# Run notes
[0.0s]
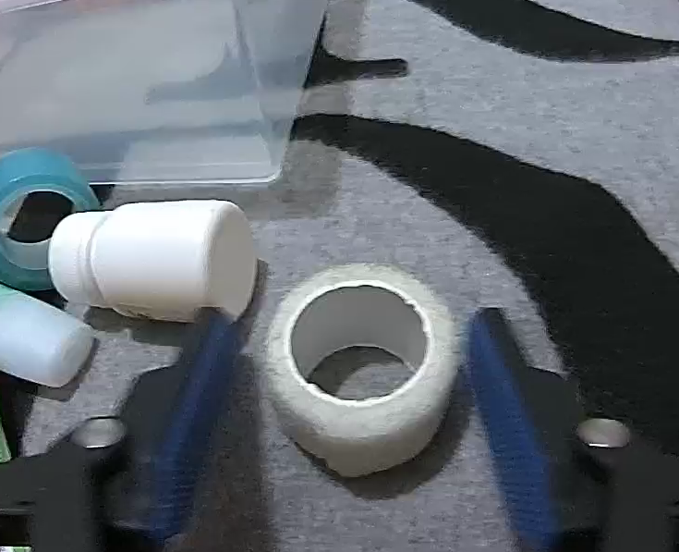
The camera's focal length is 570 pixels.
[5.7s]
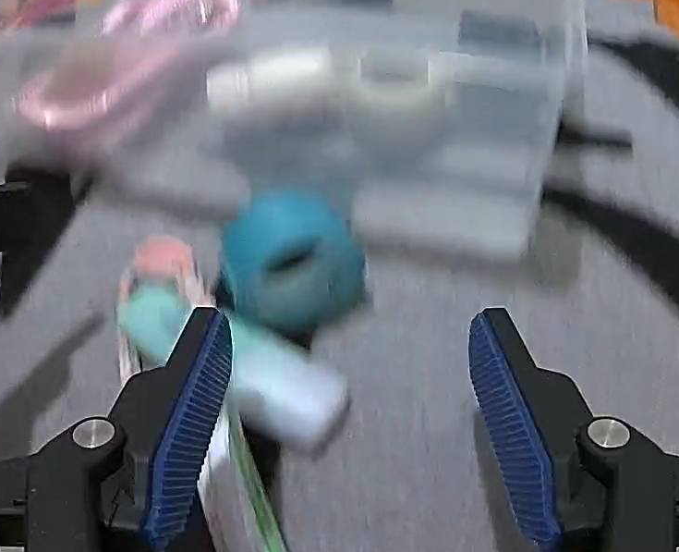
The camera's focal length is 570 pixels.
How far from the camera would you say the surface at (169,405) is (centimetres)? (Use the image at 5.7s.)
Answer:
Somewhere near 8.9cm.
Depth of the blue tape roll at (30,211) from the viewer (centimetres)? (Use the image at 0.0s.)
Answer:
Roughly 18.0cm from the viewpoint.
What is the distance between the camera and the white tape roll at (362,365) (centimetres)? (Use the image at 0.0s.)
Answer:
Somewhere near 12.9cm.
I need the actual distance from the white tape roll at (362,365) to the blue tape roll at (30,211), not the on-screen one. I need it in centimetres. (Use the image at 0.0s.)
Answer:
That's roughly 13.1cm.
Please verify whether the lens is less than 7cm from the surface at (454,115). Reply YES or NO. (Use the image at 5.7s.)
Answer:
NO
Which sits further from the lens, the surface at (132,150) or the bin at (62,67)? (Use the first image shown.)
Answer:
The surface at (132,150) is further away.
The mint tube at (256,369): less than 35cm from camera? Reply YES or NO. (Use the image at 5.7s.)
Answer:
YES
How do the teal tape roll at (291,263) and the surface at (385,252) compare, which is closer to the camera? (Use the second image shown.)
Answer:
It looks like the teal tape roll at (291,263) is nearer.
